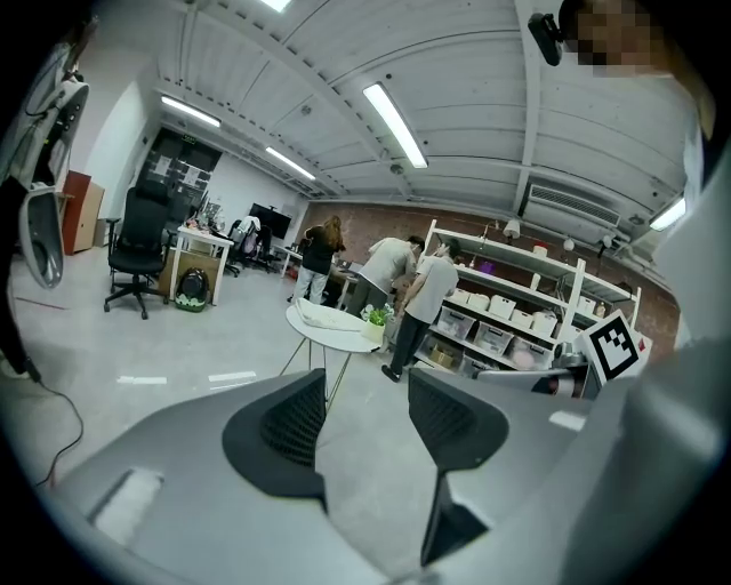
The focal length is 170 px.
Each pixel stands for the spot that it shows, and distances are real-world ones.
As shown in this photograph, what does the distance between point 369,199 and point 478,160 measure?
2.531m

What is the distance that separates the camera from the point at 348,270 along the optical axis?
338.0 centimetres

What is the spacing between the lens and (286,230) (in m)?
4.646

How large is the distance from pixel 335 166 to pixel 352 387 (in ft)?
12.801

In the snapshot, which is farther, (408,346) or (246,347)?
(408,346)

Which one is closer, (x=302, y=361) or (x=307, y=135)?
(x=302, y=361)

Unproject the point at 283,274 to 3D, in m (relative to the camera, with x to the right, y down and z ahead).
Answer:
(-2.238, -0.357, 4.284)

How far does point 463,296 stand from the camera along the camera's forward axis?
78.80 inches

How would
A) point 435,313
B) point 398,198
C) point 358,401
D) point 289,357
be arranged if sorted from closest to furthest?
point 358,401
point 289,357
point 435,313
point 398,198

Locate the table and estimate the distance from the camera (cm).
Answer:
(314, 330), 66.2 cm

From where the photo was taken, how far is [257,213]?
12.812 feet

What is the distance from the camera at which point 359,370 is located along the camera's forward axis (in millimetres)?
1613

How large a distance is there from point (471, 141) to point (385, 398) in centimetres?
287.9

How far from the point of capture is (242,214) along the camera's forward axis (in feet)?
12.270

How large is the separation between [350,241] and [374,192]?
1332 mm

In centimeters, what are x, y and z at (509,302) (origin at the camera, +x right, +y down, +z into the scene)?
(155.9, 15.4, 159.1)

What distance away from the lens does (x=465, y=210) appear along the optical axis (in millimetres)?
2515

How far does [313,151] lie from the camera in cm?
276.9
